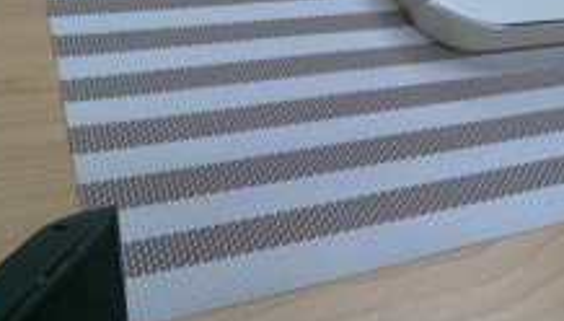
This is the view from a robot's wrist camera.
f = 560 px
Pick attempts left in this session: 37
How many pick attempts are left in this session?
37 pick attempts

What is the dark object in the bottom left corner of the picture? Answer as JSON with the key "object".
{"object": "gripper finger"}

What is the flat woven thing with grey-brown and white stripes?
It is a placemat.

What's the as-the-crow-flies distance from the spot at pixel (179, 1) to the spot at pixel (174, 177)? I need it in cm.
8.8 cm

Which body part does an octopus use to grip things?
An octopus grips things with the suckers on its arms.

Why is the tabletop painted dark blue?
The tabletop isn't dark blue; it has a light wood look.

